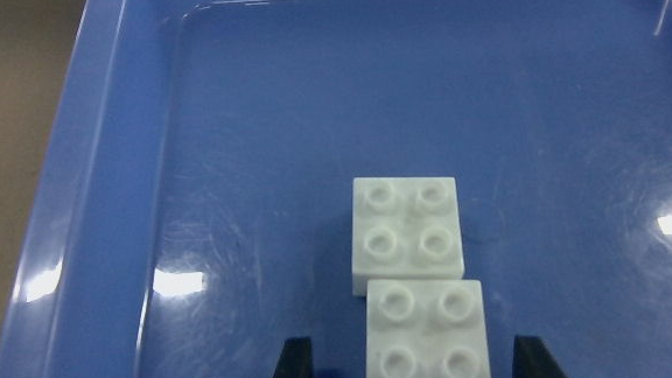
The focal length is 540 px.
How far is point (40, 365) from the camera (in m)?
0.129
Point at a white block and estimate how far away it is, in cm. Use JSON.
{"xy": [428, 354], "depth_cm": 14.2}
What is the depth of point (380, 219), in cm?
16.2
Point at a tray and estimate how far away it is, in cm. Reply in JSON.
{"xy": [537, 50], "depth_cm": 22.6}
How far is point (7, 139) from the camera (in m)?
0.201
